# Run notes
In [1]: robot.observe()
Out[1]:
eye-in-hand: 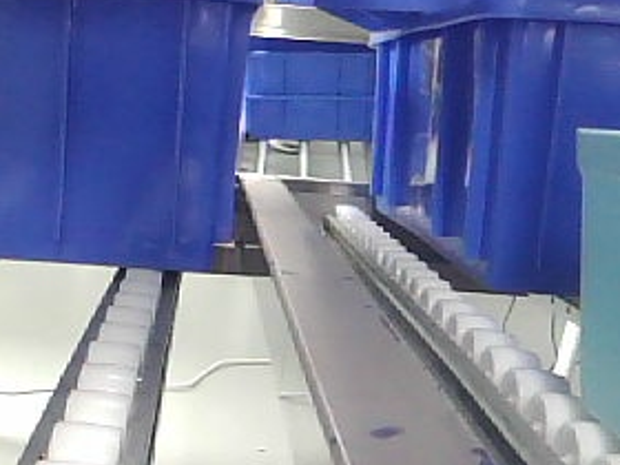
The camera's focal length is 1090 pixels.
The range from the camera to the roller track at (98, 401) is 44cm.
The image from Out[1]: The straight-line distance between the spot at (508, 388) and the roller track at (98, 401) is 18cm.
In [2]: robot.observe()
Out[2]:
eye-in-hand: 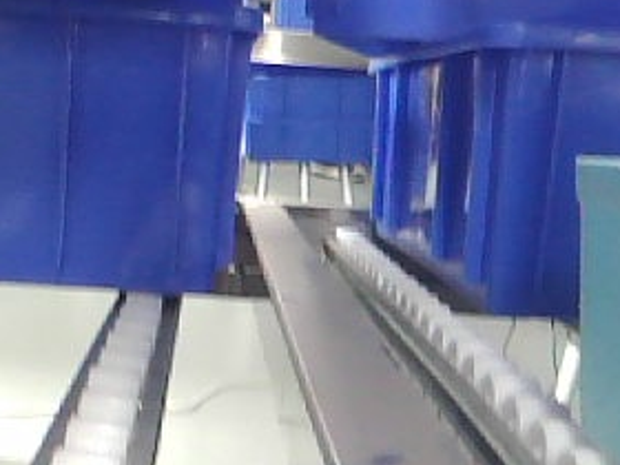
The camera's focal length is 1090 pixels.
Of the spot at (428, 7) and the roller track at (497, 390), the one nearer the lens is the roller track at (497, 390).
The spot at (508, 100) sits 66cm from the camera.
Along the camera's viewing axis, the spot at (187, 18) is 60cm out.
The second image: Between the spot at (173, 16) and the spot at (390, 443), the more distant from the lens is the spot at (173, 16).
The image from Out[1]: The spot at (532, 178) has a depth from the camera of 64cm.
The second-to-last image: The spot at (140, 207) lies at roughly 64cm from the camera.
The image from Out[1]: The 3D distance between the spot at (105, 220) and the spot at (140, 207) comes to 2cm.
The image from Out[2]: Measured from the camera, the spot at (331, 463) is 36cm away.
